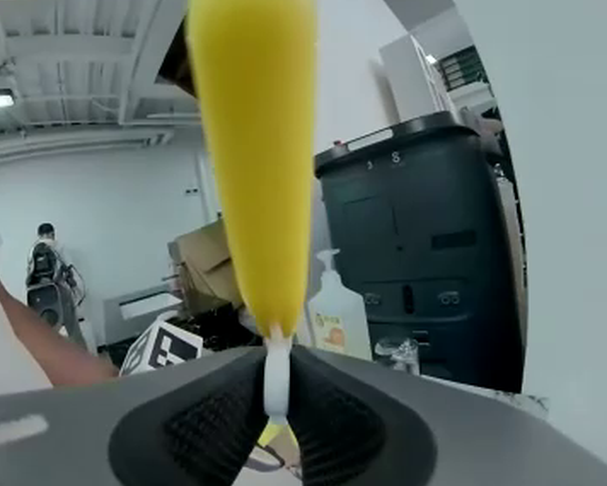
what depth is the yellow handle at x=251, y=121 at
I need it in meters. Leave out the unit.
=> 0.070
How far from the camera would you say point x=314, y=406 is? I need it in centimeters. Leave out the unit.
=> 8.8
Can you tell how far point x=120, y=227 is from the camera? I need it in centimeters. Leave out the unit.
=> 289.0
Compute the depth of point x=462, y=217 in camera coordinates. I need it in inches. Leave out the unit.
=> 24.2
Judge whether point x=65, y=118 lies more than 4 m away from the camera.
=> No.
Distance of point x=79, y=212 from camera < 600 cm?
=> Yes.
